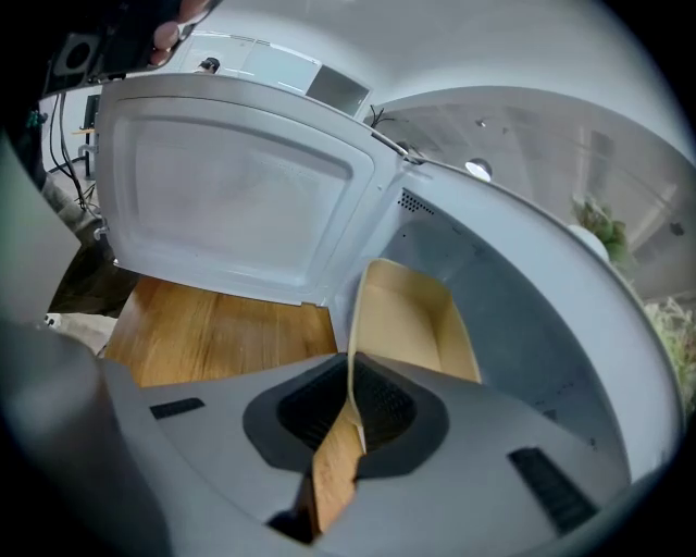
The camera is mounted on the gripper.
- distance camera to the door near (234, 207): 0.156 m
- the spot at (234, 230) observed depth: 0.173 m
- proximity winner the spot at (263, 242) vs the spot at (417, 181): the spot at (417, 181)
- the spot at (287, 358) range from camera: 0.209 m
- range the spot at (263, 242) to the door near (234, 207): 0.056 m
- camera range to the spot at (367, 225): 0.204 m
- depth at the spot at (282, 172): 0.149 m
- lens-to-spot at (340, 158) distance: 0.146 m
